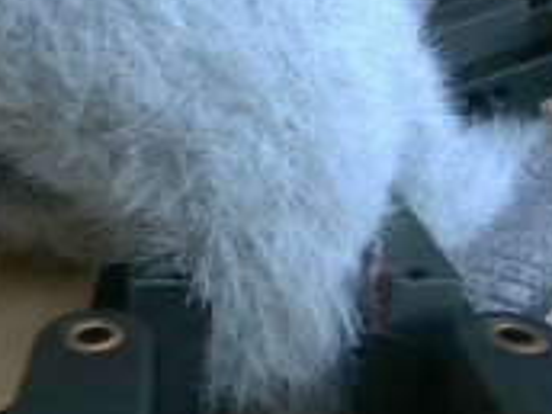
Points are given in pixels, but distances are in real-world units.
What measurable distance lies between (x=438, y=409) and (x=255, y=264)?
0.083 ft

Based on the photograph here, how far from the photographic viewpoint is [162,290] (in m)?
0.078

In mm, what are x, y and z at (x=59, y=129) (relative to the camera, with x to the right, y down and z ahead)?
(-24, -8, 73)

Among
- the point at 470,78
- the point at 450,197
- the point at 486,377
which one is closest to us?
the point at 486,377

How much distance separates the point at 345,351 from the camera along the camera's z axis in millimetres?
81

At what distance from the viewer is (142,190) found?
0.249 feet

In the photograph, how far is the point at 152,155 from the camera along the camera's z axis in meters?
0.074

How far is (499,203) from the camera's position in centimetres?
10.7

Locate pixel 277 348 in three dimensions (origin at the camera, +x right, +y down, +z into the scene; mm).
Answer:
(0, 16, 79)

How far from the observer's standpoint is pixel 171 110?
0.074 meters

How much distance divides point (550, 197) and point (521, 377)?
4.9 centimetres

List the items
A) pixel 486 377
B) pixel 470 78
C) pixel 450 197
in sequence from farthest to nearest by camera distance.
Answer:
pixel 470 78
pixel 450 197
pixel 486 377

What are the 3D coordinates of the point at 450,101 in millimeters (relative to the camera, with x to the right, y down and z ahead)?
(27, -17, 114)

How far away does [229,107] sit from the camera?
0.076m

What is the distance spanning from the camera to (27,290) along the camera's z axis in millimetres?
96

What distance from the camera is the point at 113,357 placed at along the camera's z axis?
6.6 cm

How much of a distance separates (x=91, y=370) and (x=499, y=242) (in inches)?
2.52

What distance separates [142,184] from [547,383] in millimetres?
44

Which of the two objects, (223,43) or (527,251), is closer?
(223,43)

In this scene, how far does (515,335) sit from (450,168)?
0.034 meters

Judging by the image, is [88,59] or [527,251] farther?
[527,251]
